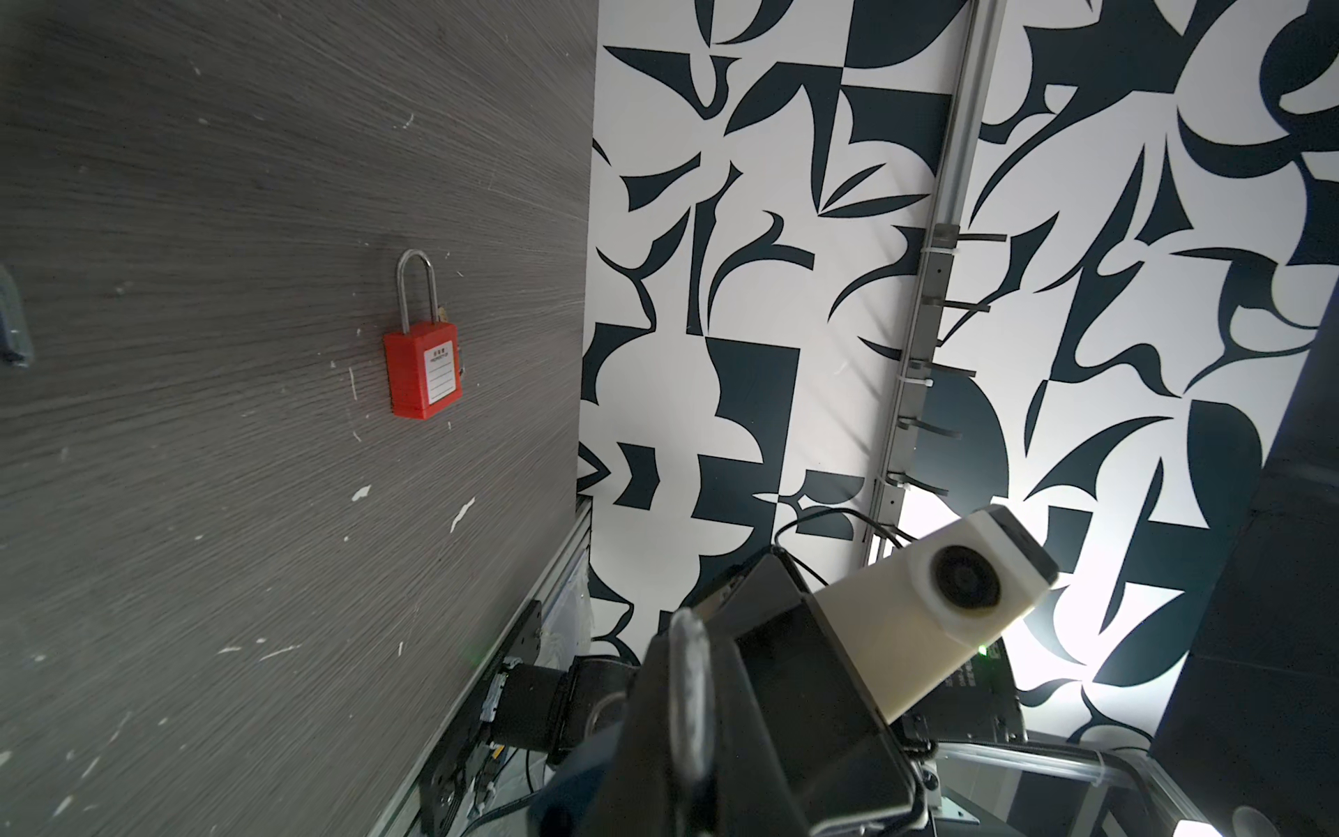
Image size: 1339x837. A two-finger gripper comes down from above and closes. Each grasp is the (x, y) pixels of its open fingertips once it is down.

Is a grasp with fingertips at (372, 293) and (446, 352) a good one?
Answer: Yes

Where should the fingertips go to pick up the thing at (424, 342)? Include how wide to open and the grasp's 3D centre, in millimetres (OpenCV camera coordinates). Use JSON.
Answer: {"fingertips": [[368, 386], [447, 310]], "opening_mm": 78, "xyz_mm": [-160, -31, 272]}

